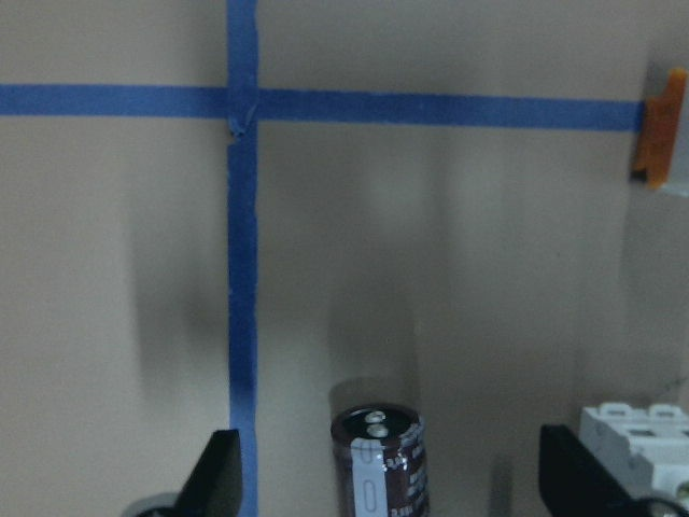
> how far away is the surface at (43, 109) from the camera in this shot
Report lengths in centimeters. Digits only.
16.4
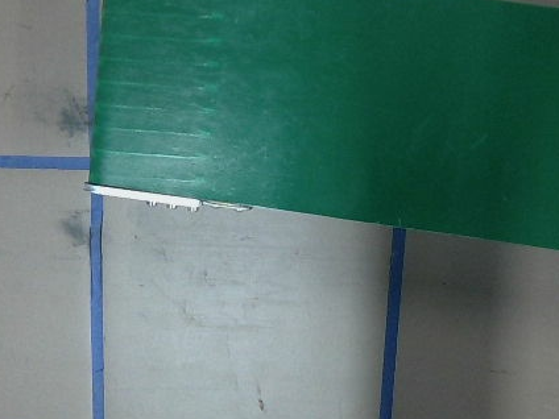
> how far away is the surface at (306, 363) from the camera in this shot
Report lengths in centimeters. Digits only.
49.4
